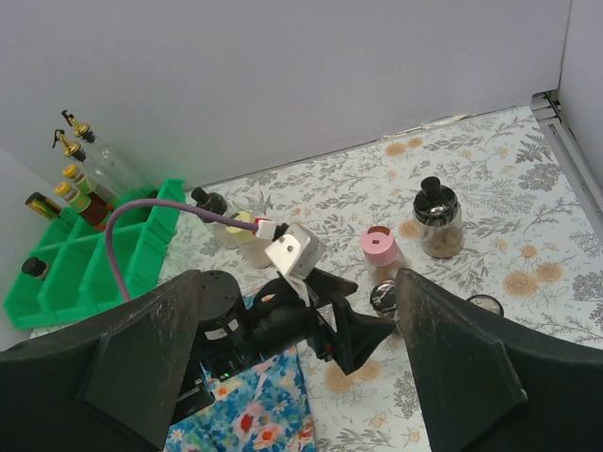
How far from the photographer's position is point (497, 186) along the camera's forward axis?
1.987ft

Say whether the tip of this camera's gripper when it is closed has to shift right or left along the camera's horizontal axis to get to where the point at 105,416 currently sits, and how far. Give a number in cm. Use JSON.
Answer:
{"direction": "left", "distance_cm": 3.9}

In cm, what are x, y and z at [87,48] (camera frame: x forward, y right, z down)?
(67.7, -39.8, -33.7)

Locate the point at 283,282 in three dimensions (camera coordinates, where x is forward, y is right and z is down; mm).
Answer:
(400, -20, 56)

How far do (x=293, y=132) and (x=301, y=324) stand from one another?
1.706 feet

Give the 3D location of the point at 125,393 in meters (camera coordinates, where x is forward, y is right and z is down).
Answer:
(0.084, -0.040, 0.037)

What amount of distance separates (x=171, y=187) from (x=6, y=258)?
0.417 metres

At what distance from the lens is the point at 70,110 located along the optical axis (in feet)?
2.583

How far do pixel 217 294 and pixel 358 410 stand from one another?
28.1 cm

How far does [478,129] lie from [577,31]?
197 mm

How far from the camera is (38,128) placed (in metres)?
0.833

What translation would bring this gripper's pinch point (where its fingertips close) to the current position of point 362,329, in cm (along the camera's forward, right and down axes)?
(24.3, 6.5, 8.6)

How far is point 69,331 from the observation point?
8.2cm

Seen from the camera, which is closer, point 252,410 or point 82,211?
point 252,410

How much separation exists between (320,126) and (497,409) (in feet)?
2.488

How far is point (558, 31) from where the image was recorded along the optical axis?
60.7 cm

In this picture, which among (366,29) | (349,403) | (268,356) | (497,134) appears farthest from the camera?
(497,134)

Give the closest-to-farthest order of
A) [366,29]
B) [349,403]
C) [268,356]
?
1. [268,356]
2. [349,403]
3. [366,29]

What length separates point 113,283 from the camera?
78.9 centimetres

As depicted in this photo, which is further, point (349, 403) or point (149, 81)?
point (149, 81)

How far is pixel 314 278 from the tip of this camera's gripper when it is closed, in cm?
30.3

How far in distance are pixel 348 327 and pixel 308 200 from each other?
41.1cm

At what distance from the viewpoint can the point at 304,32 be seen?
24.97 inches

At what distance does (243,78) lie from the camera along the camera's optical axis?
2.325 feet

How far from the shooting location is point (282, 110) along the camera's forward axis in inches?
29.99

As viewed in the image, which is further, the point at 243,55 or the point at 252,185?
the point at 252,185

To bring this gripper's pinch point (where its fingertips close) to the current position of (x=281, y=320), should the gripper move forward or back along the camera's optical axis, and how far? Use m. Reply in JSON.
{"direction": "forward", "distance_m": 0.233}
